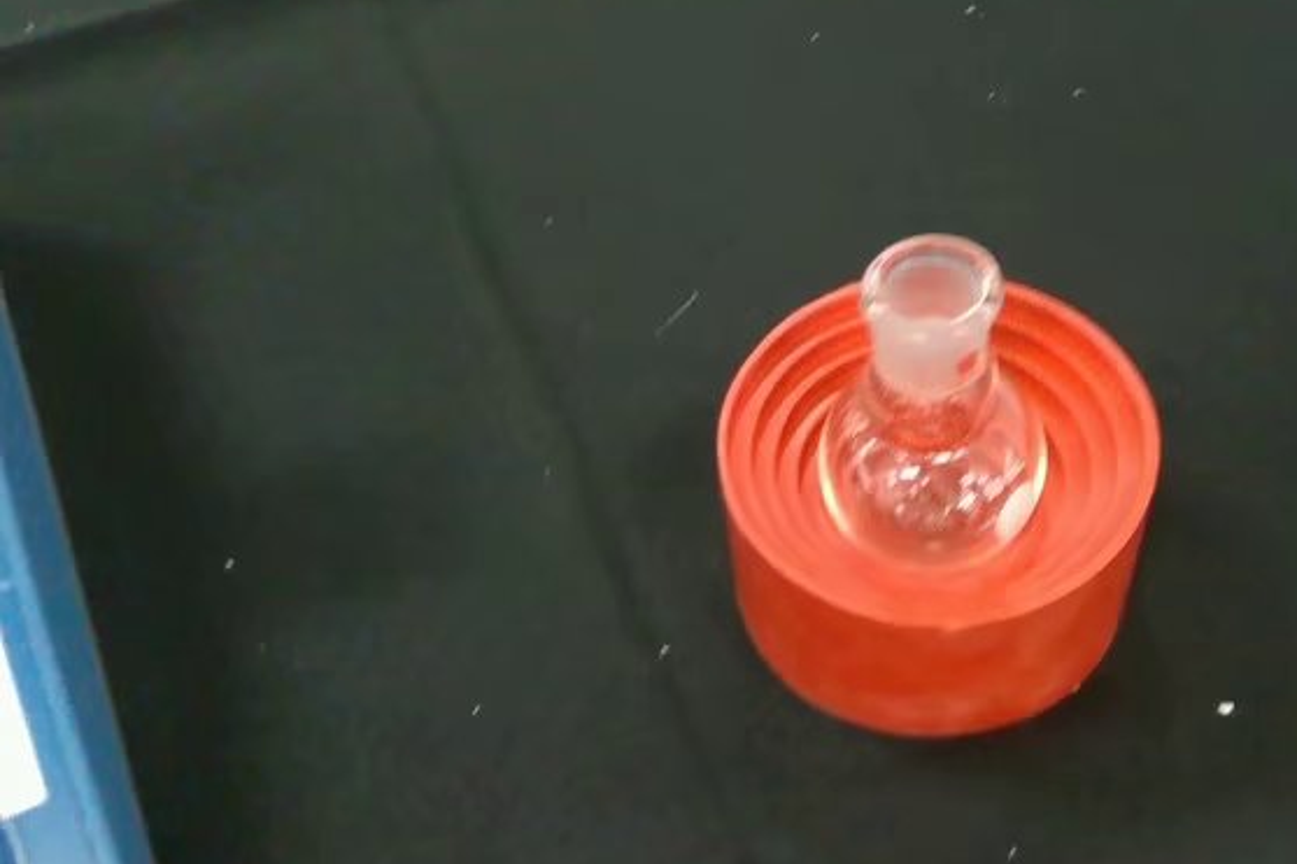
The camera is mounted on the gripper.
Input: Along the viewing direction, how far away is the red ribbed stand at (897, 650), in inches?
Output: In camera coordinates, the red ribbed stand at (897, 650) has a depth of 11.3 inches.
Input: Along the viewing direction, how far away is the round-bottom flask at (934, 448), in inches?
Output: In camera coordinates, the round-bottom flask at (934, 448) has a depth of 11.3 inches.
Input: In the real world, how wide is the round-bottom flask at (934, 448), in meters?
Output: The round-bottom flask at (934, 448) is roughly 0.037 meters across.
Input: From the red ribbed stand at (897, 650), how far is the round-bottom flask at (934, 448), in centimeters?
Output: The actual distance between the red ribbed stand at (897, 650) and the round-bottom flask at (934, 448) is close to 4.2 centimeters.
